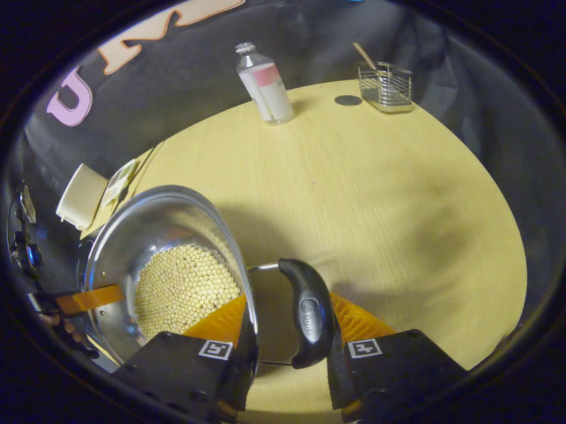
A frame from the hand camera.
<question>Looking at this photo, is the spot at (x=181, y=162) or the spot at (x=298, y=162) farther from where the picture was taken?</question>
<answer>spot at (x=181, y=162)</answer>
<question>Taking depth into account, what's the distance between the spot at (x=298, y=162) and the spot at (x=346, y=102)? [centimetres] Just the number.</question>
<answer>21</answer>
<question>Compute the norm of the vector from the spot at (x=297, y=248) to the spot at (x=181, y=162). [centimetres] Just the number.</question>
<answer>33</answer>
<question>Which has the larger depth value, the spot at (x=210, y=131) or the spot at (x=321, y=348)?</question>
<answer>spot at (x=210, y=131)</answer>
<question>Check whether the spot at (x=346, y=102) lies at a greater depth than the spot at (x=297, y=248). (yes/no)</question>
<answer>Yes</answer>
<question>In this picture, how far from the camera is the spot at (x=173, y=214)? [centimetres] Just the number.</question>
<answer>18</answer>
